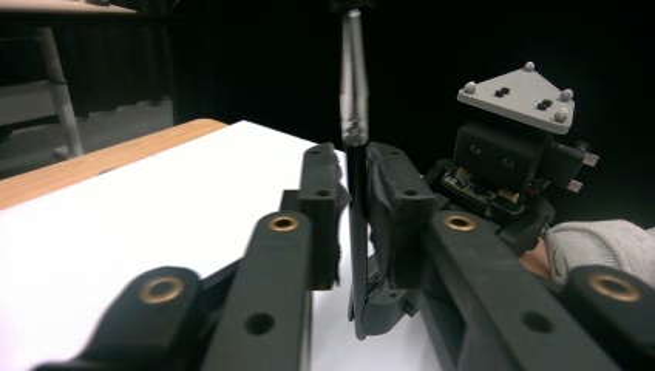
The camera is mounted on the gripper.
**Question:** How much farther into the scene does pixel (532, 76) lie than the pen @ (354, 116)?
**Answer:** Pixel (532, 76) sits 8.9 cm further back.

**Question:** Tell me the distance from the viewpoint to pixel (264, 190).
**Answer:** About 42.9 cm.

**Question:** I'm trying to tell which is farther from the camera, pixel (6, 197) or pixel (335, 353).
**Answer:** Pixel (6, 197), by depth.

